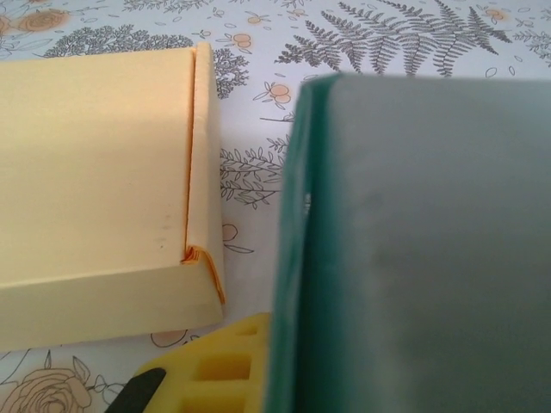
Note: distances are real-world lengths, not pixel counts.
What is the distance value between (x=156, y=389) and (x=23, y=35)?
0.865ft

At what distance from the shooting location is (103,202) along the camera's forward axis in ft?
0.310

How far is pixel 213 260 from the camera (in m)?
0.090

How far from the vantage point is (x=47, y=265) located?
0.273ft

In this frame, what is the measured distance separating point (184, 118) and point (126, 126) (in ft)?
0.064

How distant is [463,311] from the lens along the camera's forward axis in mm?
93

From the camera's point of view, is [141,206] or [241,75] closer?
[141,206]

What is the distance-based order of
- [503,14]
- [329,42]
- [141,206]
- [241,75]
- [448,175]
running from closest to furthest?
[141,206] < [448,175] < [241,75] < [329,42] < [503,14]

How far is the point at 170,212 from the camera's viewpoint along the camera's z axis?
0.092 metres

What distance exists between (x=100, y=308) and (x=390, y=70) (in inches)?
7.61

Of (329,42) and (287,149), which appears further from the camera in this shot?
(329,42)

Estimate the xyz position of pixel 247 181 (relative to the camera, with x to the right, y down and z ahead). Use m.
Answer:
(-0.014, -0.011, 0.153)

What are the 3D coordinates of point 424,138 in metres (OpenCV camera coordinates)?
(0.062, -0.029, 0.142)

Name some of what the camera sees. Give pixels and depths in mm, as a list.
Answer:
- teal wall (414, 241): 107 mm
- tan box (95, 173): 101 mm

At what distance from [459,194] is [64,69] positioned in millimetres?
158

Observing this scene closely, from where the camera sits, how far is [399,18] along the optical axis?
0.235 meters

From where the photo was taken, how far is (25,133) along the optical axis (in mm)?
110

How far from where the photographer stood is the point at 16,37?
219mm
